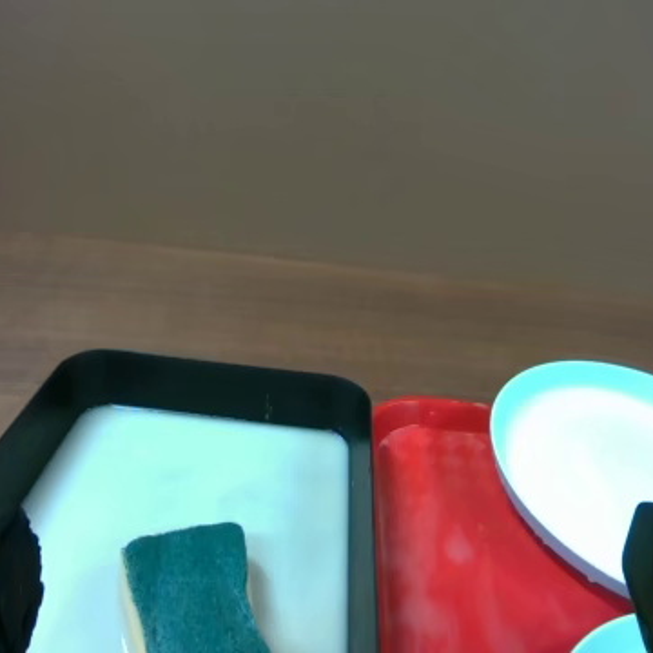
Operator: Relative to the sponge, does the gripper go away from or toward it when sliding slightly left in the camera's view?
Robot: Toward
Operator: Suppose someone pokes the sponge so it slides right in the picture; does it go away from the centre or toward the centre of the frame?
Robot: Toward the centre
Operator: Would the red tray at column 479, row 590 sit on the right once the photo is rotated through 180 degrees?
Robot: No
